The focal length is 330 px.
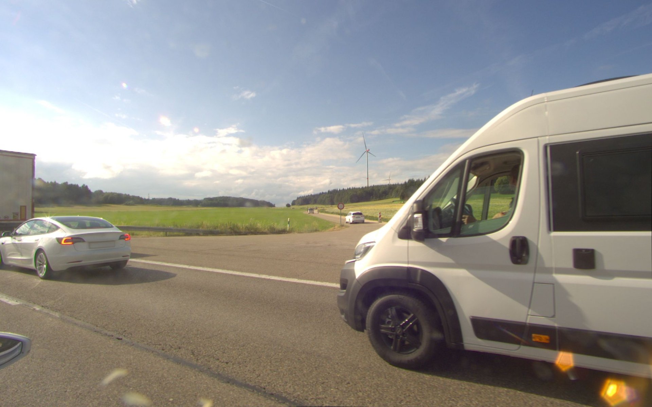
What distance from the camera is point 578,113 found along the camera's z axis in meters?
2.58

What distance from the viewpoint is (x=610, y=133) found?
2442mm

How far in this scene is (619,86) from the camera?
96.6 inches

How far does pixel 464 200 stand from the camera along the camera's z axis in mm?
2892

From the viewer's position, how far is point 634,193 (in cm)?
236

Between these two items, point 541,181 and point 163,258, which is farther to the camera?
point 163,258

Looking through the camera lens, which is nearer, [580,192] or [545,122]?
[580,192]

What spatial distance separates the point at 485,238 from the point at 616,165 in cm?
101

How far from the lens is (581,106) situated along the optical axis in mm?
2557

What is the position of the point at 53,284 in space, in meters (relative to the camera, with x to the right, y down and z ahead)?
(-5.80, 1.53, 7.07)

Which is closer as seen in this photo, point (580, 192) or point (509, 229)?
point (580, 192)

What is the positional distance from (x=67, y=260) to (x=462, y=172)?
342 inches

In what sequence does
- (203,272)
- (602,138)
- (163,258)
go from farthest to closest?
(163,258)
(203,272)
(602,138)

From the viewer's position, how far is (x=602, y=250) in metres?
2.41

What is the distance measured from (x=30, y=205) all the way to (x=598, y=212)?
18.9 metres

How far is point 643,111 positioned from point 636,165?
0.40 metres

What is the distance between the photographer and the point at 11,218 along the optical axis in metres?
13.8

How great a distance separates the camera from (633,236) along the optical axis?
7.63 ft

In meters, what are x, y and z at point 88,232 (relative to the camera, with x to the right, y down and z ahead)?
(-5.65, 0.51, 7.92)

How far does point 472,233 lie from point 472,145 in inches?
29.7

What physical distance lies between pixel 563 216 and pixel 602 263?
1.31 ft

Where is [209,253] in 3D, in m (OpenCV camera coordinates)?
(-4.40, 1.57, 12.52)

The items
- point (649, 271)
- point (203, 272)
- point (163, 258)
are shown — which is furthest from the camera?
point (163, 258)
